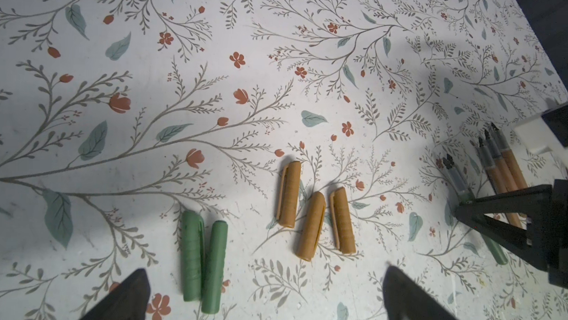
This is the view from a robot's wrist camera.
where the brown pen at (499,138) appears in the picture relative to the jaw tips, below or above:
above
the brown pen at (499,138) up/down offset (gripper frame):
6.2 centimetres down
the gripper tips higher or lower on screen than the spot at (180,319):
higher
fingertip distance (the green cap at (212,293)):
9.4 centimetres
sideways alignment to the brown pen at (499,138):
35.1 centimetres right
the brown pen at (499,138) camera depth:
35.1 centimetres
